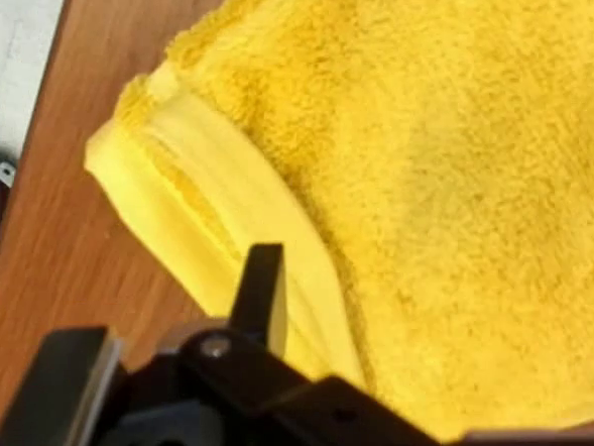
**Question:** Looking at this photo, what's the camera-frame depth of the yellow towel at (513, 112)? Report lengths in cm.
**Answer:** 21.1 centimeters.

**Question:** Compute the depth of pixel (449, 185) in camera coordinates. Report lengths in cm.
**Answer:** 22.4 centimeters.

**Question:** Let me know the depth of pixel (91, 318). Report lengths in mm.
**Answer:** 301 millimeters.

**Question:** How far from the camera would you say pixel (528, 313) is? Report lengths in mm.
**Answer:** 232 millimeters.

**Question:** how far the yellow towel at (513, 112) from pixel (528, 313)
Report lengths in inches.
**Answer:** 2.6 inches.

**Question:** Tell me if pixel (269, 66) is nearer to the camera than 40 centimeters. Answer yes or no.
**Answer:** Yes.

